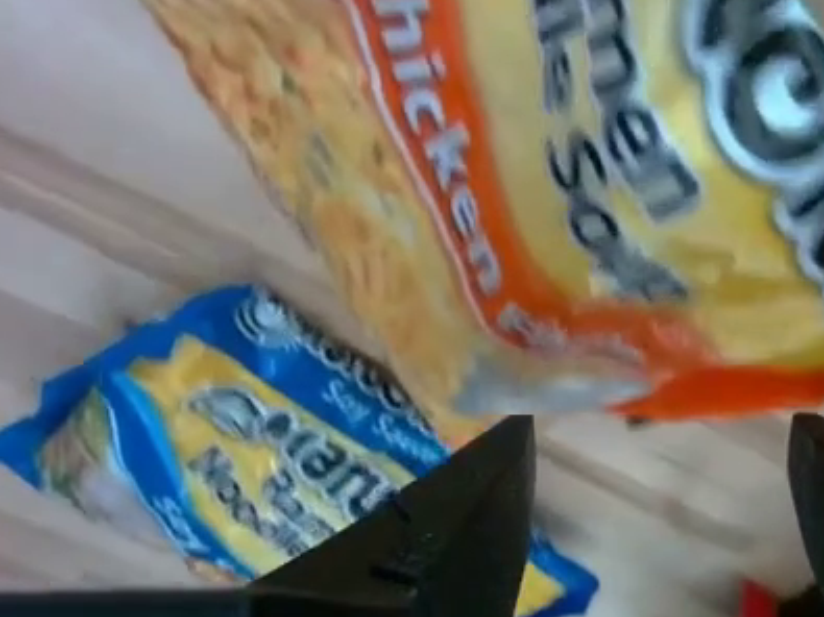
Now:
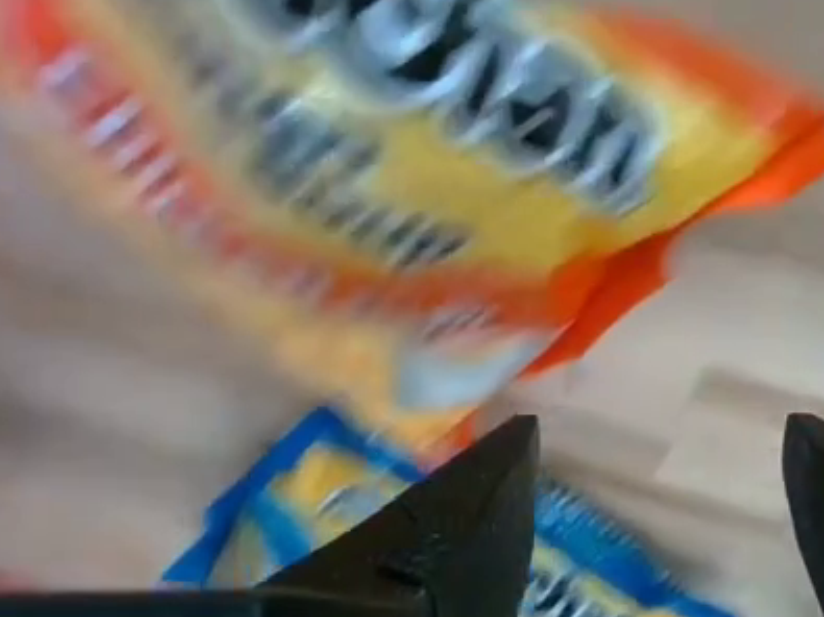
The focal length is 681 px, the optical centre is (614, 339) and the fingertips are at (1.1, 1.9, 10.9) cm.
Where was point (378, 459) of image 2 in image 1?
[260, 365]
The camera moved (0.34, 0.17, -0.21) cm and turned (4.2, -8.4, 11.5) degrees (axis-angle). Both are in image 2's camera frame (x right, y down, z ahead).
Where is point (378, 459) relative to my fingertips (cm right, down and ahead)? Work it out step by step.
In image 1: (260, 365)
Lens distortion: small, but the point shifts too little to triangulate reliably
Depth by eye ≈ 17.0 cm
Right of the camera = (x - centre x) · depth / focal length = (378 - 614) · 17.0 / 681 = -5.9 cm
Down from the camera = (y - centre y) · depth / focal length = (459 - 339) · 17.0 / 681 = 3.0 cm
Offset = (right, down, depth) - fingertips = (-5.9, 3.0, 17.0) - (1.1, 1.9, 10.9) = (-7.0, 1.1, 6.1) cm
Would closing now pinch that exact spot? no
